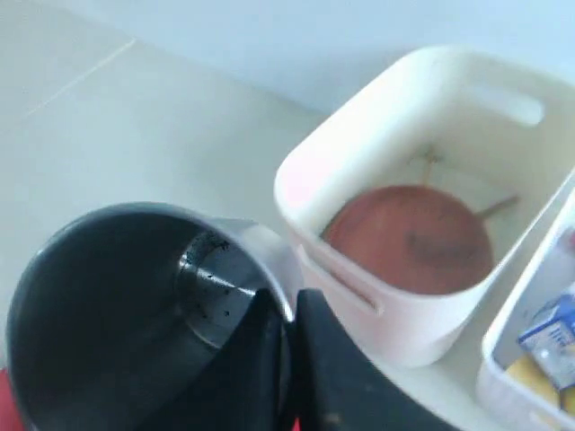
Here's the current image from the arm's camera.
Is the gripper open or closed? Closed, or nearly closed
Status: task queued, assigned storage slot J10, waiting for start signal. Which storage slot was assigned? J10
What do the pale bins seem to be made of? Plastic
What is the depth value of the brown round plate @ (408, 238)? 43.0 centimeters
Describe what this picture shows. A black gripper is at the rim of a dark grey cup, next to a pale bin with a reddish-brown round object in it and another pale bin holding some colourful items.
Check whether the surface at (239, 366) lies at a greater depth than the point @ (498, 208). No
